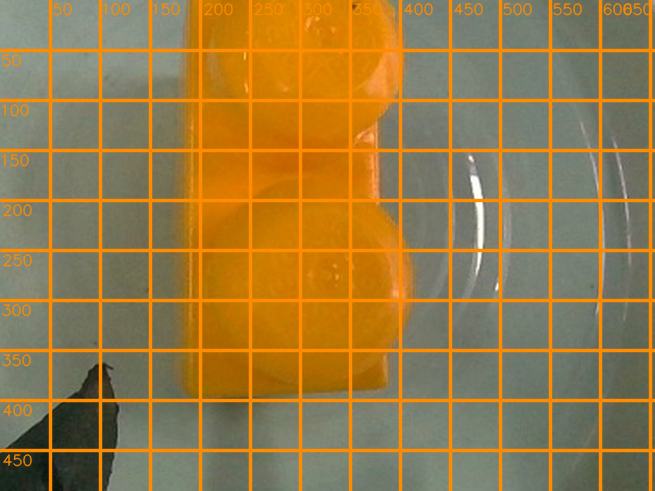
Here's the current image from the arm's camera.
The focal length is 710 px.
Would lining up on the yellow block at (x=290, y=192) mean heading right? nope
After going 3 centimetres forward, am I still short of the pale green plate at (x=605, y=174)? yep
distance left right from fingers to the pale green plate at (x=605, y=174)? 5.3 centimetres right
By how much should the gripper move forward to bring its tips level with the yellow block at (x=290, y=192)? 0.7 centimetres
